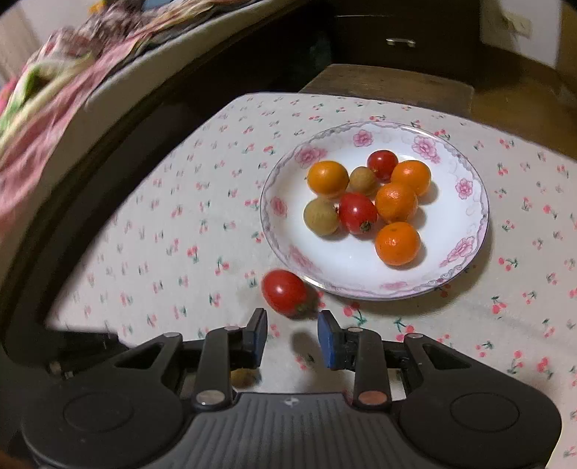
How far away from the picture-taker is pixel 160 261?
0.267 metres

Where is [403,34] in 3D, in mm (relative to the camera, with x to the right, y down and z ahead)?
(387, -696, 701)

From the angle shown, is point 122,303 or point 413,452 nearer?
point 413,452

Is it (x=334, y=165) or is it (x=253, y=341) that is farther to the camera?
(x=334, y=165)

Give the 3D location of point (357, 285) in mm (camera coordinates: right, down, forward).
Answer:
(47, 34, 180)

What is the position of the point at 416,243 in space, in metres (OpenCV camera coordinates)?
(0.090, 0.005, 0.180)

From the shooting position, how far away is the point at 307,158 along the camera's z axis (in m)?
0.265

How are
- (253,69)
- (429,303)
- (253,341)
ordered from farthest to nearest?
(253,69) → (429,303) → (253,341)

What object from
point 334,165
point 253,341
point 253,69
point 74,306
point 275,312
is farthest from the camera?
point 253,69

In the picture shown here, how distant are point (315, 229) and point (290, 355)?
0.324 feet

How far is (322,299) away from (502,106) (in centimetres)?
102.8

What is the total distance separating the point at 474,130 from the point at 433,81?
0.182m

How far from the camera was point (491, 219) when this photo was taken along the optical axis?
7.85 inches

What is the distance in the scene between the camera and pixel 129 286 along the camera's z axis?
0.259 meters

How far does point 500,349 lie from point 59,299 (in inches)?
19.35

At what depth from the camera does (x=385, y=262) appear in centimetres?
19.2

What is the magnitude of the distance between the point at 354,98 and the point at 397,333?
31.5 cm

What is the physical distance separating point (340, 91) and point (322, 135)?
194mm

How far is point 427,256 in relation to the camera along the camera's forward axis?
0.625 feet

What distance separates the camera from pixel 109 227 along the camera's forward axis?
0.325 meters

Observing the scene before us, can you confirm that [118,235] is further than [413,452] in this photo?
Yes

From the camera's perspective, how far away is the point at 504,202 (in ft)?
0.667

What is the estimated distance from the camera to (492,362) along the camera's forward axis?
13.9cm
